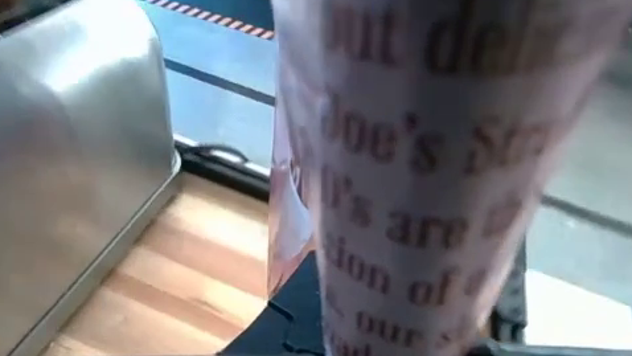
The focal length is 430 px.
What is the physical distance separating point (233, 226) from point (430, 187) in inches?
14.33

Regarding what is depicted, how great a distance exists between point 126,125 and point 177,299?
5.62 inches

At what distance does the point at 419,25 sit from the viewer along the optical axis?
45mm

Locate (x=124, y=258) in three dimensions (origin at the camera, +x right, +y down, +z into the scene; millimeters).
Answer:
(-161, 68, 352)

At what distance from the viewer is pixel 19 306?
0.800 ft

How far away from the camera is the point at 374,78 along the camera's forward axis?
0.05 meters

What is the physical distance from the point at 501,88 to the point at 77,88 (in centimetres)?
25.6

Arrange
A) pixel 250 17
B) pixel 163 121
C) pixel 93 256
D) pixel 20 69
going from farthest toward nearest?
1. pixel 250 17
2. pixel 163 121
3. pixel 93 256
4. pixel 20 69

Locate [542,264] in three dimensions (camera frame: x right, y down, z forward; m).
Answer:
(0.874, 0.333, 1.675)

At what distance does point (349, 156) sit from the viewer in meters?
0.05

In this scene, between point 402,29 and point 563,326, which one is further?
point 563,326

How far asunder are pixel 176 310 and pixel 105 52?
0.20m

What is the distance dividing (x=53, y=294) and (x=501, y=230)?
303 millimetres

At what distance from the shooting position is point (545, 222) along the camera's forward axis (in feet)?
6.07

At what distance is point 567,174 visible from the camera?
213.8 cm

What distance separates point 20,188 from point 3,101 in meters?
0.05

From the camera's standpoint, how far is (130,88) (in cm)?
28.5

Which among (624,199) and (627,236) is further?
(624,199)

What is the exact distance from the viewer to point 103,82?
0.855 feet

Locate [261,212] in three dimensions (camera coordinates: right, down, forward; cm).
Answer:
(-5.4, 3.4, 42.1)

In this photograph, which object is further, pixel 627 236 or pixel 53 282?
pixel 627 236

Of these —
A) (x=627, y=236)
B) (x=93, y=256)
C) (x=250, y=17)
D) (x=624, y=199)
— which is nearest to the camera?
(x=93, y=256)

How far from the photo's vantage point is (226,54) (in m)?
2.30
